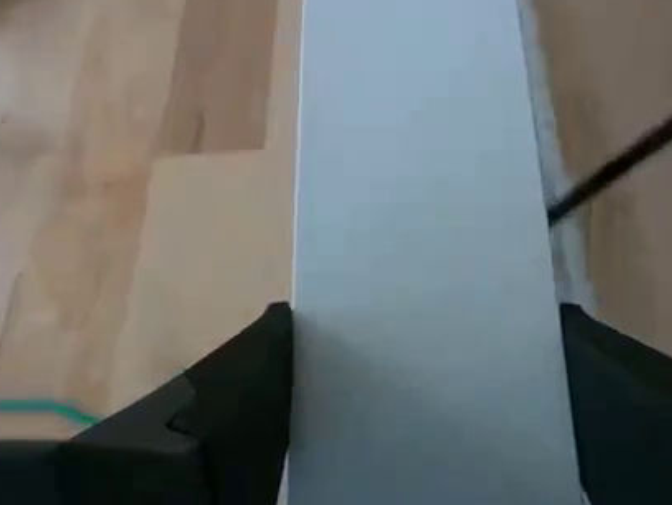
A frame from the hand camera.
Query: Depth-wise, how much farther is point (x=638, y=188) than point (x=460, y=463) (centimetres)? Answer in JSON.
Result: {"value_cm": 8.8}
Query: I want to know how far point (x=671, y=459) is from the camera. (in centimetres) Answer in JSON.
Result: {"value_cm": 6.3}
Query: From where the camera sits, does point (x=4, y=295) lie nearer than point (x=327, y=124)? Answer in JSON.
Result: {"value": false}
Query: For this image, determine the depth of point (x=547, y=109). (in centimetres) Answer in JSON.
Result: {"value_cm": 19.5}
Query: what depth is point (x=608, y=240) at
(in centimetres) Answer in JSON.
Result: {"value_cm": 17.2}
